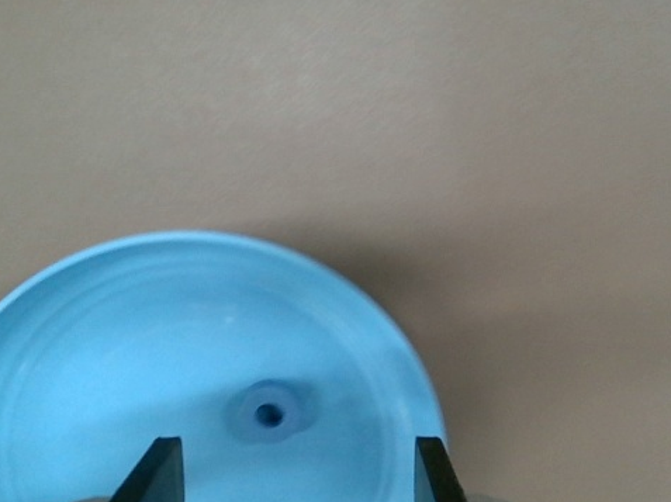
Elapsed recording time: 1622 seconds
Q: What left-right and up-down translation of the end effector aligns it with the blue plate at 47,374, leaving depth alone? Roughly is fine.
A: left: 10cm, up: 1cm
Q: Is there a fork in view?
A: No, there is no fork in view.
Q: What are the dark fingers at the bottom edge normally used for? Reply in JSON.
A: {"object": "gripper fingers", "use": "grasping and holding objects"}
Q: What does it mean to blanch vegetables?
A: Boil briefly, then chill in ice water
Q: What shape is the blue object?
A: Round, like a disc
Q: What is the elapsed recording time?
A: 1622 seconds
Q: What is the forward (approach-axis) distance from the jaw tips to the blue plate at 47,374? Roughly is fine.
A: ~5cm
